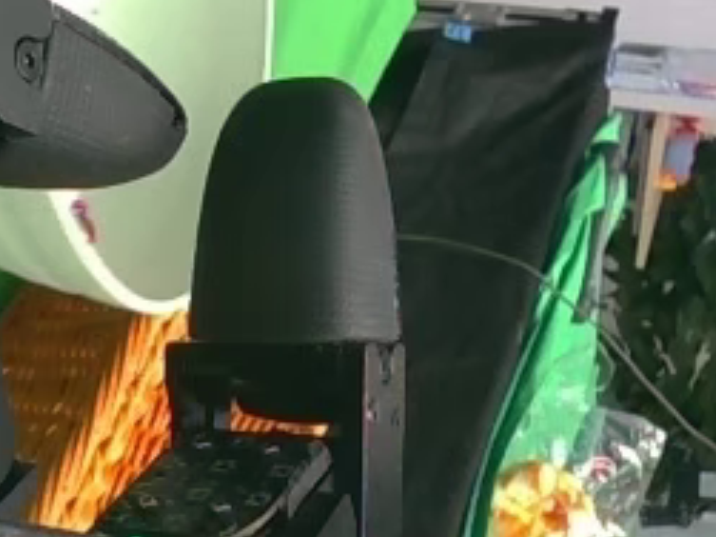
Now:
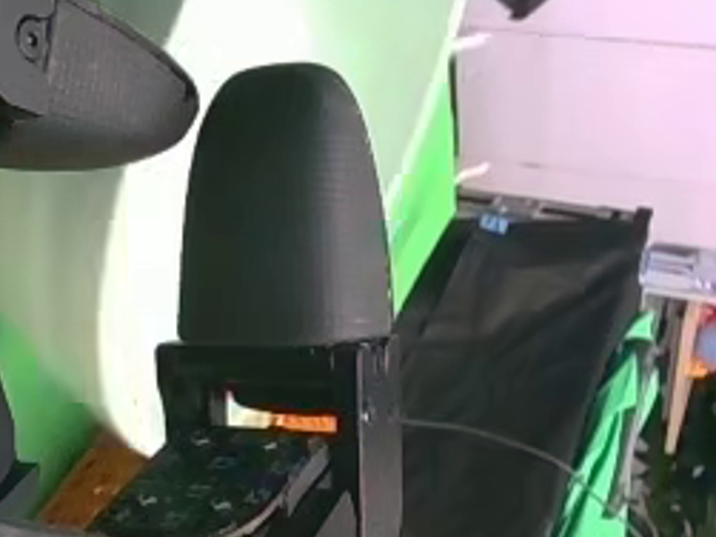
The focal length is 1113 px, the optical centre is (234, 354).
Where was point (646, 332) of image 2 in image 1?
[613, 136]
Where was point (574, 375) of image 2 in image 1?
[542, 180]
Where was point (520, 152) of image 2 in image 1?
out of view
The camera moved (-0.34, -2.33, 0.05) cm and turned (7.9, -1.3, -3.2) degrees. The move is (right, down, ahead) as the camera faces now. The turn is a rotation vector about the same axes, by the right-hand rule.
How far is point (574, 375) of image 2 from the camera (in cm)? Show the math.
In image 1: (542, 180)
Lens distortion: small
Without the rotation = (542, 180) rotated by (-7.9, 1.3, 3.2) degrees = (571, 352)
Shift in y = 352 - 375 = -23 px
Pixels from centre = 352 - 354 = -2 px
Depth = (focal length * move down - pixels from centre * move ahead) / shift = (1113 * (-2.33) - (-2) * 0.05) / (-23) = (-2593.29 - (-0.1)) / (-23) = -2593.19 / (-23) = 112.7 cm
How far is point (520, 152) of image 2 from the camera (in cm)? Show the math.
In image 1: out of view, so can't triangulate
Depth ≈ 250.6 cm
